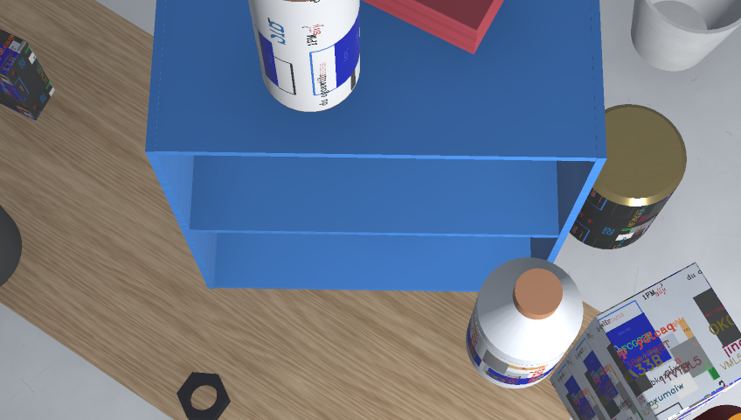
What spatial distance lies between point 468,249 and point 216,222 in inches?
8.73

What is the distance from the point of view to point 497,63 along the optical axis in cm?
68.9

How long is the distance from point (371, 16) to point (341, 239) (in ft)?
0.92

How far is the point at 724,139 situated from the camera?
980 millimetres

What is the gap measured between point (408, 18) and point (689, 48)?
330 millimetres

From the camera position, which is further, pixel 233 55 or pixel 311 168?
pixel 311 168

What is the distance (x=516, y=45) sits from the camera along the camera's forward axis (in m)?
0.69

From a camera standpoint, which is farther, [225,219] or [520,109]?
[225,219]

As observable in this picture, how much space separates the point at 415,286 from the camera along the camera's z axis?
936 mm

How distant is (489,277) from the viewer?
2.749 ft

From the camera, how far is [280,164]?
818 mm

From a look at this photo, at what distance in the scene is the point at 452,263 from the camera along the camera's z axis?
942 millimetres

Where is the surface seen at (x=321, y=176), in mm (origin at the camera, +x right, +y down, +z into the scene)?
(-32, -22, 815)

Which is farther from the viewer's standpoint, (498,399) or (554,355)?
(498,399)

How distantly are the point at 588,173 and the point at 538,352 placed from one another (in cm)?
16.6

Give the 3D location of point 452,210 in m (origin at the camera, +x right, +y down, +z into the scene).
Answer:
(0.052, 0.000, 0.808)

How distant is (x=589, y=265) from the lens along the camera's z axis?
3.111 ft
